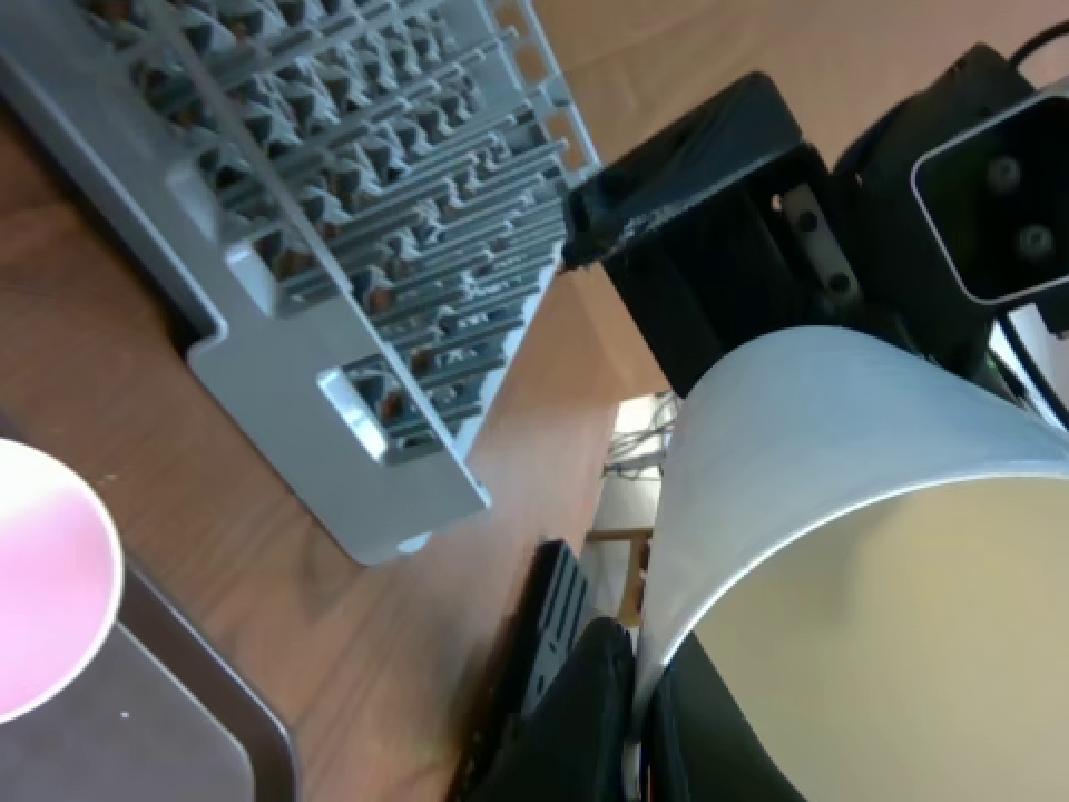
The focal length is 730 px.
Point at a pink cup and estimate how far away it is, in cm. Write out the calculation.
Pixel: (16, 535)
Edge pixels: (18, 444), (18, 714)
Span in pixels = 714 - 444 = 270 px
Physical span ≈ 7.1 cm
Distance from the camera = focal length · physical span / span in pixels = 730 · 7.1 / 270 = 19.2 cm
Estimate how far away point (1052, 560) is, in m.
0.103
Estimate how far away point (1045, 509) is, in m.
0.103
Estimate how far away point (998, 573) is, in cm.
11.2
